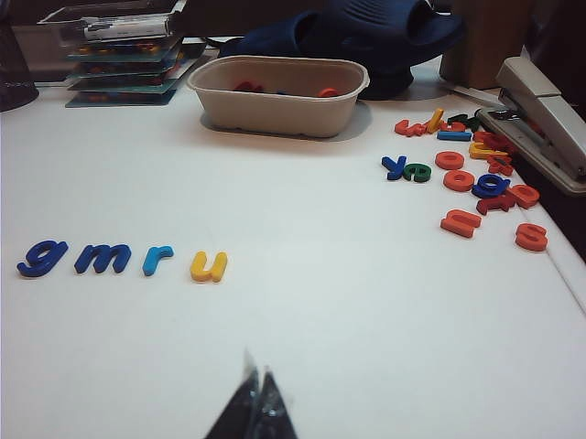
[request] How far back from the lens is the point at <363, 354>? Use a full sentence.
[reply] The point at <363, 354> sits 22.9cm from the camera.
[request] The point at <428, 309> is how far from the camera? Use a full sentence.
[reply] From the viewpoint of this photo, the point at <428, 309> is 25.2cm away.
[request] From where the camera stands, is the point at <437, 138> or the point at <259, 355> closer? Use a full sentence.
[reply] Between the point at <437, 138> and the point at <259, 355>, the one more in the foreground is the point at <259, 355>.
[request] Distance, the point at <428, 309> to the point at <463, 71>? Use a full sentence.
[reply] Measured in 3D, the distance from the point at <428, 309> to the point at <463, 71> is 36.6cm.
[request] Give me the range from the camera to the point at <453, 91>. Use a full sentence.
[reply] The depth of the point at <453, 91> is 51.7cm.
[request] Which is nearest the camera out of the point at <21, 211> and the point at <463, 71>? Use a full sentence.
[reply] From the camera's viewpoint, the closer of the point at <21, 211> and the point at <463, 71> is the point at <21, 211>.
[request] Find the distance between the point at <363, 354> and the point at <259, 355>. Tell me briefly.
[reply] Straight-line distance, the point at <363, 354> to the point at <259, 355>: 5.7cm.
